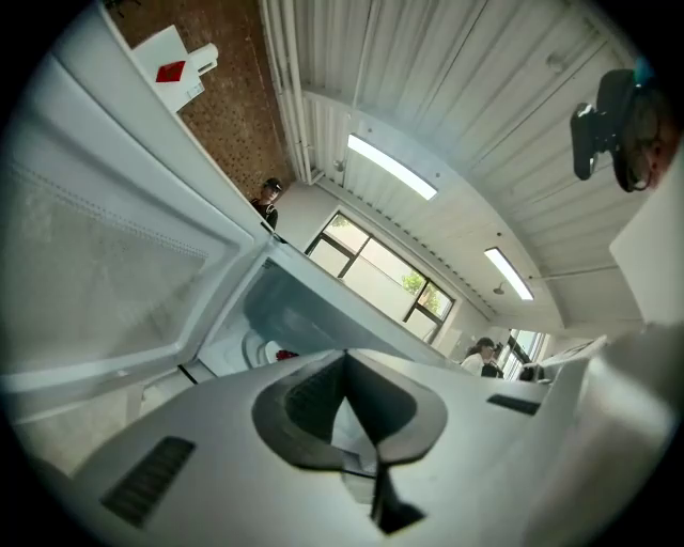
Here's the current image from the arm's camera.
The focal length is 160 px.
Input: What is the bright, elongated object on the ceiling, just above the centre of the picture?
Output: A ceiling light.
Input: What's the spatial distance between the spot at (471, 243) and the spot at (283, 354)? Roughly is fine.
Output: 283 centimeters
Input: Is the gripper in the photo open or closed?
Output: The gripper appears to be open, as there is a gap between its two dark jaws.
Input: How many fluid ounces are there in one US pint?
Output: There are 16 US fluid ounces in one US pint.
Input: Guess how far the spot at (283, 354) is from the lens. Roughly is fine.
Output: 29 centimeters
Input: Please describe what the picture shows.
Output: A wide-angle view from a gripper shows its dark jaws in front of a pale, open container-like appliance, in a room with a corrugated white ceiling, bright ceiling lights, windows and a few people in the background.
